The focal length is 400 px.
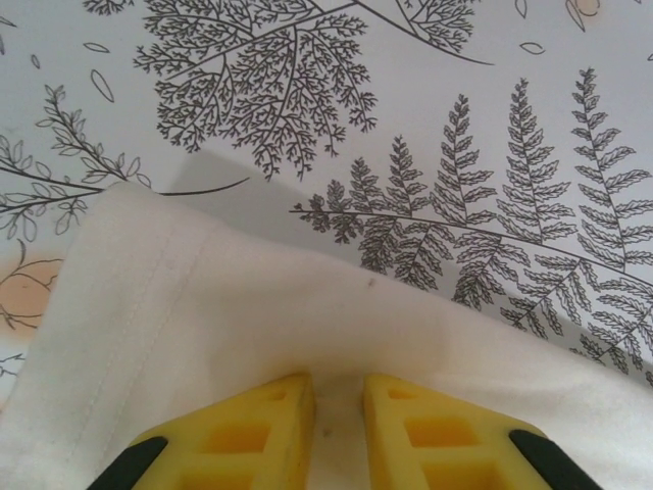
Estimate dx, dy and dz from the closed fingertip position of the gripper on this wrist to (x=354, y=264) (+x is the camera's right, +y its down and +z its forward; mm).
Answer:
(4, -30, 6)

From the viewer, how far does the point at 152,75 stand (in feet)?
0.320

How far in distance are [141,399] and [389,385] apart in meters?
0.057

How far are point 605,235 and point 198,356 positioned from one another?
110 millimetres

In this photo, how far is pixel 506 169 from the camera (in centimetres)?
10.5

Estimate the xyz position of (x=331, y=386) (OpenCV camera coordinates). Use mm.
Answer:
(0, 33, 93)

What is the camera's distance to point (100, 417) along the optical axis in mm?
90

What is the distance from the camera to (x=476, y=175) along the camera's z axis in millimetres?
104

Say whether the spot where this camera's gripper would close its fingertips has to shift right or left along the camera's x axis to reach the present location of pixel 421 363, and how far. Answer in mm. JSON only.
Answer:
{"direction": "right", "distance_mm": 20}

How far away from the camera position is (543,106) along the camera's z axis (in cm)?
10.7

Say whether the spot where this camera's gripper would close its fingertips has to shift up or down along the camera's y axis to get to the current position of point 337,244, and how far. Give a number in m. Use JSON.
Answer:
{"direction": "up", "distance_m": 0.035}

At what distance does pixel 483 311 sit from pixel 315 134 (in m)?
0.062

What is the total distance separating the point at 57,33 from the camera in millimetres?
96

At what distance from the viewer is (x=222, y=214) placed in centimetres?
9.7

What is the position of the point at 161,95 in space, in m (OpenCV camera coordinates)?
(-0.042, -0.037, 0.097)

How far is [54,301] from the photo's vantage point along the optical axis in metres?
0.091

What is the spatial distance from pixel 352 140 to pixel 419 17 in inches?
1.52

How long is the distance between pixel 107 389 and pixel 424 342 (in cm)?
7.4

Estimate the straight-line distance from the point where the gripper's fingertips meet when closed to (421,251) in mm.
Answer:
40

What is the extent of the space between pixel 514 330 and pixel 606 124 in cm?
6.4

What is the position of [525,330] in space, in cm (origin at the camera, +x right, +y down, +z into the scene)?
(5.1, 2.2, 10.3)

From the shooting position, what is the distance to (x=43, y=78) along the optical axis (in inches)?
3.74
